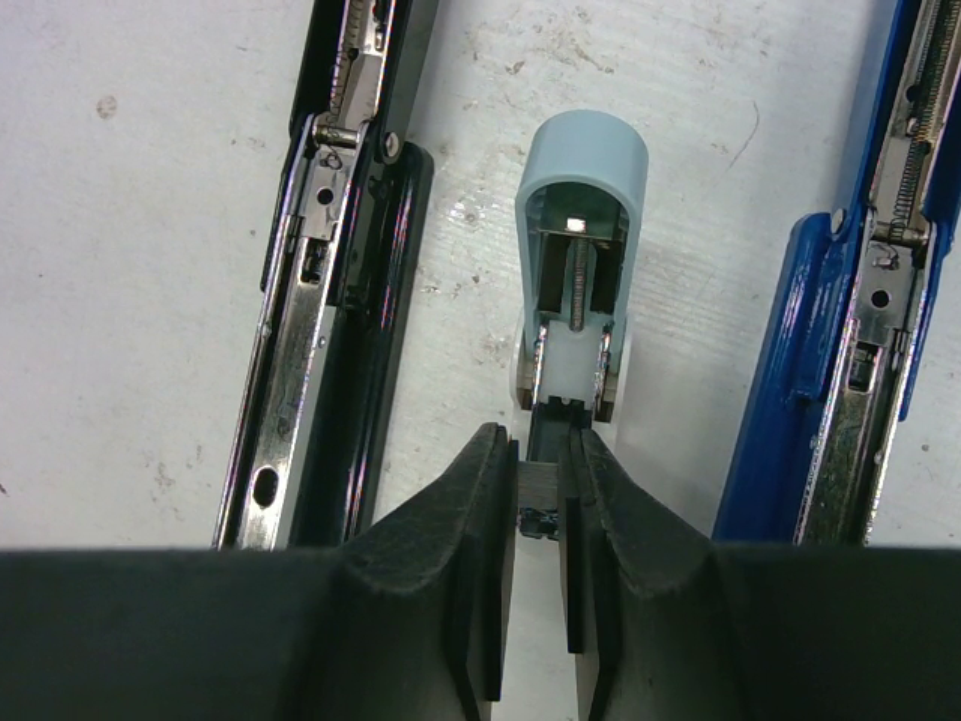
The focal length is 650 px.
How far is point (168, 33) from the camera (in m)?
0.187
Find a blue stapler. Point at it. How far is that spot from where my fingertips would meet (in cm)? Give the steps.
Where the fingertips would meet: at (537, 439), depth ~ 14.9 cm
Blue stapler: at (828, 406), depth ~ 14.3 cm
Forward = object depth - fingertip depth = 14.3 - 14.9 = -0.6 cm
Right of the fingertips ~ 6.4 cm
Down from the fingertips ~ -0.8 cm
Total distance = sqrt(forward**2 + right**2 + down**2) = sqrt((-0.6)**2 + 6.4**2 + (-0.8)**2) = 6.5 cm
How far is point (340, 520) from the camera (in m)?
0.170
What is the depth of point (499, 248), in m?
0.177
